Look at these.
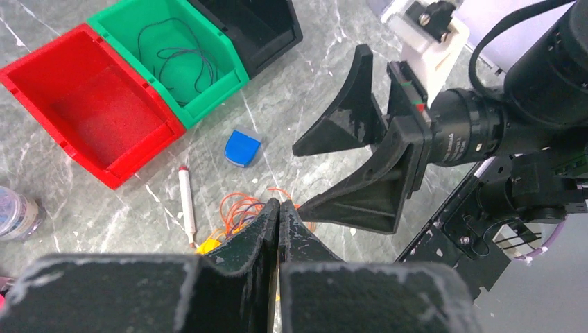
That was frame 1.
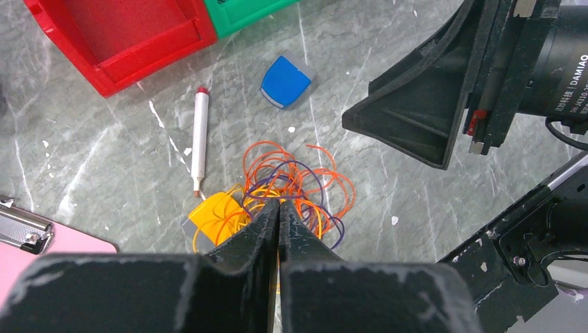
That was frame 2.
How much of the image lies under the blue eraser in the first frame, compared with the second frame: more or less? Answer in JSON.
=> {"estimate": "less"}
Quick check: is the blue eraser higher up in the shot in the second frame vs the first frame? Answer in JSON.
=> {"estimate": "yes"}
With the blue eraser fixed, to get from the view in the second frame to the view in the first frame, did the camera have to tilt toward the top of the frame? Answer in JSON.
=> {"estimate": "yes"}
